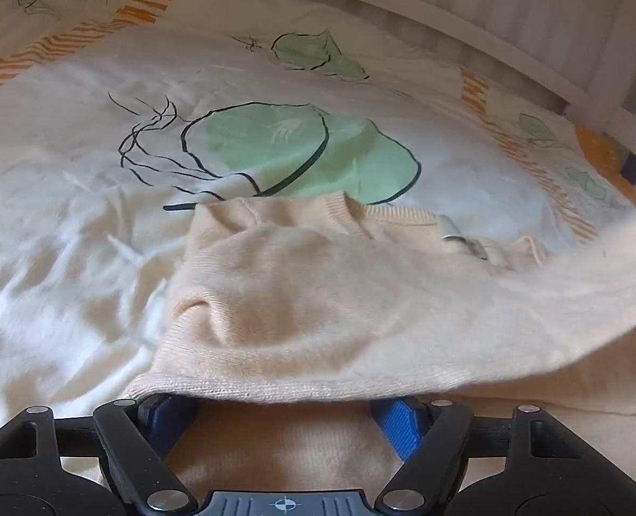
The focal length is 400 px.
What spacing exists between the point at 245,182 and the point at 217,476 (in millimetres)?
199

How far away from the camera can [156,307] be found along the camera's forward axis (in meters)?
0.166

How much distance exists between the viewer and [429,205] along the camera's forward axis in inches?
12.88

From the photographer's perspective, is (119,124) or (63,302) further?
(119,124)

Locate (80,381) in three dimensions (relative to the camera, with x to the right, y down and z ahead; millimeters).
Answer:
(-87, 44, 122)

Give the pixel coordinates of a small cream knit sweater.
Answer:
(289, 309)

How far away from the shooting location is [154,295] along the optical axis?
170mm

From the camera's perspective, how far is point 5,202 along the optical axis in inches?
7.08

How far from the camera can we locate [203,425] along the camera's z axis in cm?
11.9

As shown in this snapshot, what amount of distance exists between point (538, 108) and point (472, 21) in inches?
12.53

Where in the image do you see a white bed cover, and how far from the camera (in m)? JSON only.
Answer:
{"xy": [21, 255], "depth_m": 0.154}

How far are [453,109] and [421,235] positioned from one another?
0.634 m

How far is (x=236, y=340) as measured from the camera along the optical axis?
0.128 meters

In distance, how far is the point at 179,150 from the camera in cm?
30.2

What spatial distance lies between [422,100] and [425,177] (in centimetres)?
43.1

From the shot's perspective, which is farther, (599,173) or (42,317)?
(599,173)

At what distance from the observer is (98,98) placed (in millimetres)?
345

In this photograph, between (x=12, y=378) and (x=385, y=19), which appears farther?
(x=385, y=19)

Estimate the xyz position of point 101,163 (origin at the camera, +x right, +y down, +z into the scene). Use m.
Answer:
(-0.150, -0.070, 0.246)
